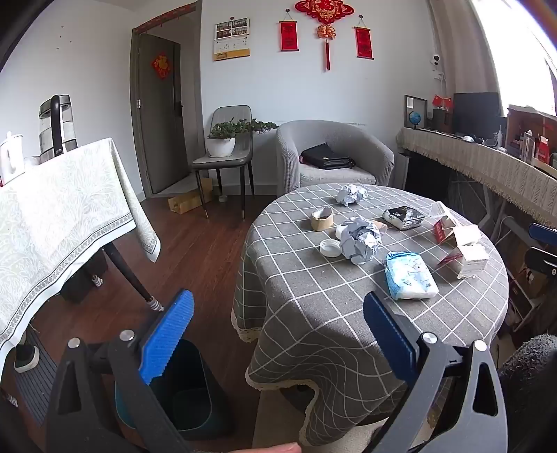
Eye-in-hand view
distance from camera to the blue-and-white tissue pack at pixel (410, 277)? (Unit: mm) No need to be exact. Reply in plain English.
Along the camera's viewing axis, the blue-and-white tissue pack at pixel (410, 277) is 212 millimetres out.
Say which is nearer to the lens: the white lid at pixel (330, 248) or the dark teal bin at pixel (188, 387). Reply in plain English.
Of the dark teal bin at pixel (188, 387) and the white lid at pixel (330, 248), the one nearer the lens is the white lid.
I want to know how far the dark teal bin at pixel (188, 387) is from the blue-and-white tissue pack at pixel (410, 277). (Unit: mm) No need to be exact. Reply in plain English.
The Euclidean distance from the dark teal bin at pixel (188, 387) to the blue-and-white tissue pack at pixel (410, 277) measures 677 millimetres.
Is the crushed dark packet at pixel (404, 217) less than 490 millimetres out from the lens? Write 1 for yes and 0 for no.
1
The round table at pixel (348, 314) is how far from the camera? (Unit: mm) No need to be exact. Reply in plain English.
The round table at pixel (348, 314) is at a depth of 192 millimetres.
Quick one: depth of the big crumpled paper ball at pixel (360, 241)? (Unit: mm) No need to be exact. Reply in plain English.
The big crumpled paper ball at pixel (360, 241) has a depth from the camera of 236 millimetres.
